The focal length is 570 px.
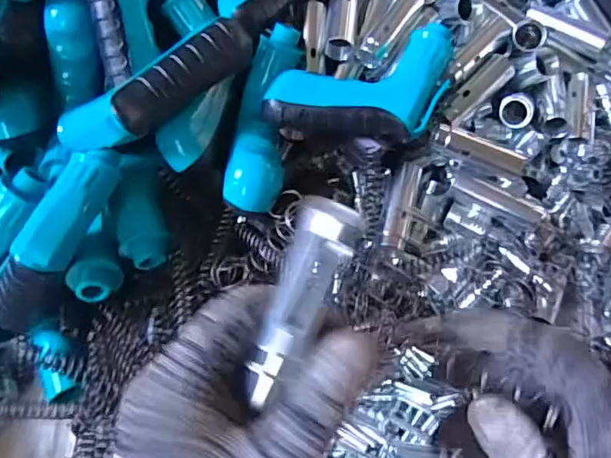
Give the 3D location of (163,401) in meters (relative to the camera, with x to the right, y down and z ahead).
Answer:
(-0.048, 0.059, 0.208)

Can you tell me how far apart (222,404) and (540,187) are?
1.088 feet

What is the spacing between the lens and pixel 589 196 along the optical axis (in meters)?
0.423

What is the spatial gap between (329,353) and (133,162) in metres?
0.235

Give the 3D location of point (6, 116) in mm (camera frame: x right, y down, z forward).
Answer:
(-203, -79, 410)

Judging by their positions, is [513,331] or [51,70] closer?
[513,331]

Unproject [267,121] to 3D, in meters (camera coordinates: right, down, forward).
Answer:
(-0.026, -0.076, 0.402)

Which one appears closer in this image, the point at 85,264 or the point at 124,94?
the point at 124,94

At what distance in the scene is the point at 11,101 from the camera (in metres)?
0.411

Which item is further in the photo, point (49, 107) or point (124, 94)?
point (49, 107)

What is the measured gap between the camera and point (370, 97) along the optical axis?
1.269 feet

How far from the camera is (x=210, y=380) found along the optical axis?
0.684ft

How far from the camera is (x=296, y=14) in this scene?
1.459 feet

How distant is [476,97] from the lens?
417 millimetres

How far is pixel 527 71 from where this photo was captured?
416 millimetres

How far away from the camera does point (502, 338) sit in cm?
23.2

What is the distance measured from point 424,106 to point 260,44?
5.05 inches

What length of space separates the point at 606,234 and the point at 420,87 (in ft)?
0.616

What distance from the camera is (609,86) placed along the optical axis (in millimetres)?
441

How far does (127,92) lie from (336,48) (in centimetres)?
16.3

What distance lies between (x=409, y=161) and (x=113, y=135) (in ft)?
0.681

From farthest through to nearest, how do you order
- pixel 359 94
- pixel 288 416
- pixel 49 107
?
pixel 49 107 → pixel 359 94 → pixel 288 416

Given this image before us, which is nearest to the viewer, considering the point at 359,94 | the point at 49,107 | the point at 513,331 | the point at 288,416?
the point at 288,416
